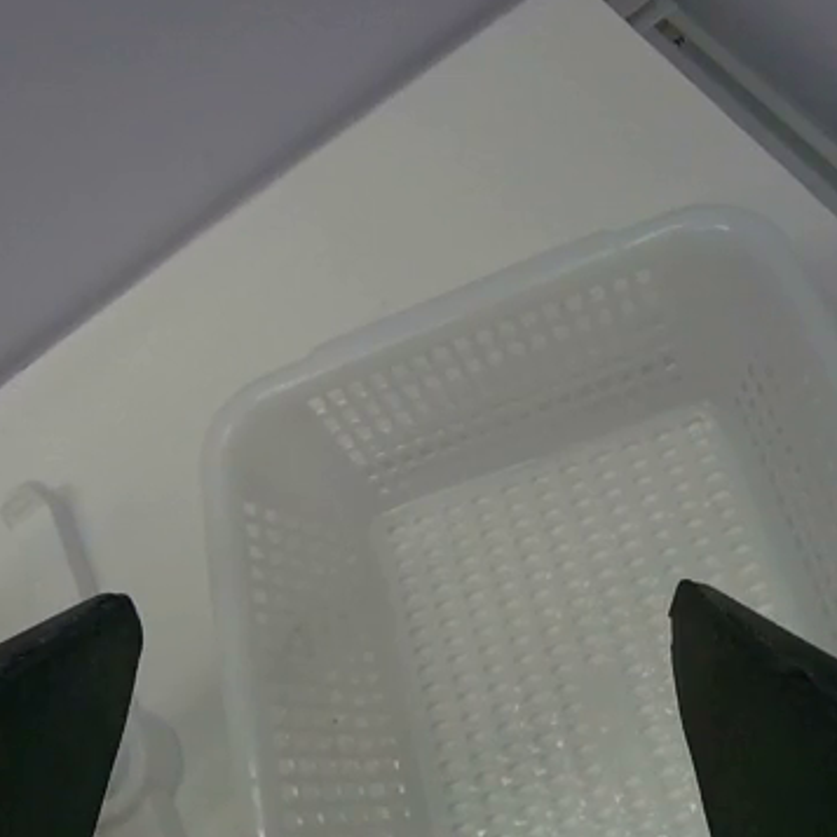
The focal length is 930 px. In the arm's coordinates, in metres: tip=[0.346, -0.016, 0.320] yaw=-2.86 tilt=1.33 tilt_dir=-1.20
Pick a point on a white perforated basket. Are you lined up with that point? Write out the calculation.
White perforated basket: pixel (467, 502)
Where the gripper would land if it went straight down: (664, 805)
Error right in the image: about -0.080 m
Error up in the image: about 0.150 m
Image right, in the arm's axes = (cos(yaw), sin(yaw)) = (cos(-2.86), sin(-2.86)) = (-0.961, -0.278)
Image up, in the arm's axes = (-sin(yaw), cos(yaw)) = (0.278, -0.961)
Move = error right * image right + error up * image up = -0.080 * (-0.961, -0.278) + 0.150 * (0.278, -0.961) = (0.119, -0.122) m
Goal = tip + move = (0.346, -0.016) + (0.119, -0.122) = (0.465, -0.138) m
Length of the move = sqrt(0.119^2 + (-0.122)^2) = 0.170 m
Lined up (within 0.02 m)? 0.170 >= 0.02, so no
